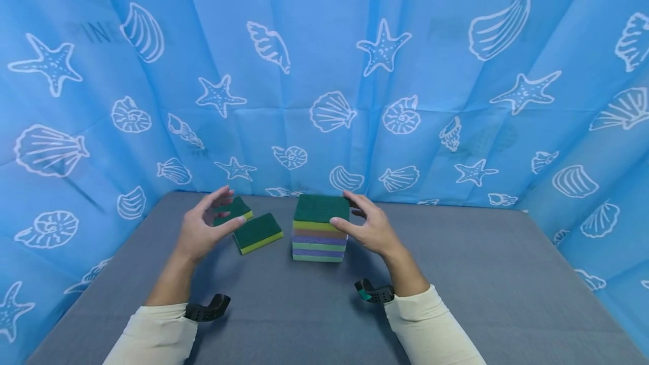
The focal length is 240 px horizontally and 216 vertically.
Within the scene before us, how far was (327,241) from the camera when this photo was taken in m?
0.469

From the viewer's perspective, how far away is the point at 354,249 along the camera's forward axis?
528 mm

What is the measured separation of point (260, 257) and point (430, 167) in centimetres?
46.1

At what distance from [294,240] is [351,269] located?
0.490 ft

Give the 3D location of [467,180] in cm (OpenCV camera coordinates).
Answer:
(35.9, -0.4, 58.5)

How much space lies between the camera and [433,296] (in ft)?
1.165

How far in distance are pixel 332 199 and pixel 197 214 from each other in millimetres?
230

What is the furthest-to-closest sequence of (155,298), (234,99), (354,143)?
1. (354,143)
2. (234,99)
3. (155,298)

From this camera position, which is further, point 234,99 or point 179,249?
point 234,99

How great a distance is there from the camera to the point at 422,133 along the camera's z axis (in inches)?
20.27

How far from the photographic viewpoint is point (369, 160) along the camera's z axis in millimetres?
578

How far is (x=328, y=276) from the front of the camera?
1.669 ft

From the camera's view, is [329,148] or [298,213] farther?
[329,148]

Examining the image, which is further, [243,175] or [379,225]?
[243,175]

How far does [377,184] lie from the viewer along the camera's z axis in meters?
0.626

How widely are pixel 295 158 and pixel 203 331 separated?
1.368 ft

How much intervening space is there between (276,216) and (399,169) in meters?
0.324

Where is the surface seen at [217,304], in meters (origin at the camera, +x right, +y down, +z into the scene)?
(-0.163, 0.218, 0.383)

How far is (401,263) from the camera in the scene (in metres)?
0.372

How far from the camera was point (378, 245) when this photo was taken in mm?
384

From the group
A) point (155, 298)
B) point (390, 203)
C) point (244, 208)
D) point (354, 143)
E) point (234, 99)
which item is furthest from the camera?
point (390, 203)

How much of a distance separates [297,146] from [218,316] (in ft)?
1.291

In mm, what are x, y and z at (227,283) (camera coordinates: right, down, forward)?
(-191, 231, 492)
